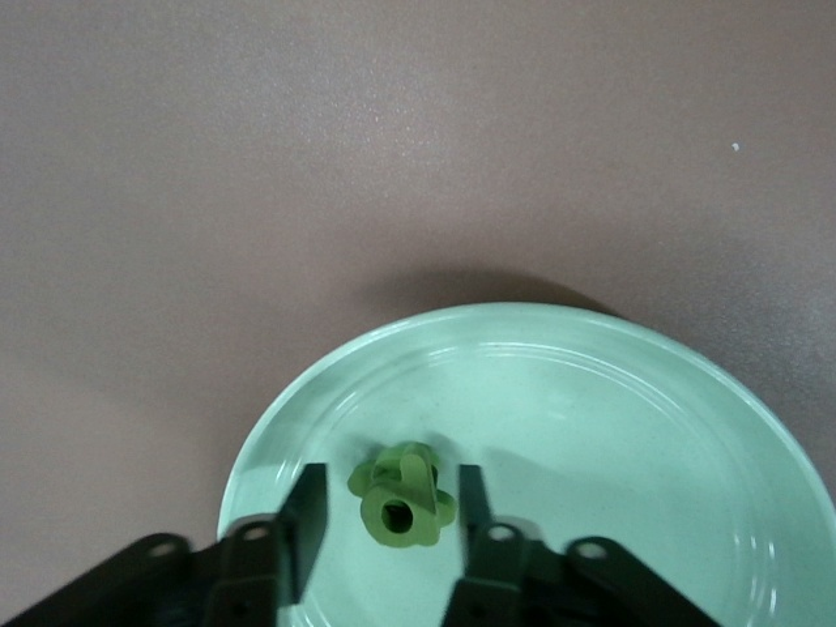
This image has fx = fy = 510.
the pale green plate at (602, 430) distance (gripper tips) (m): 0.076
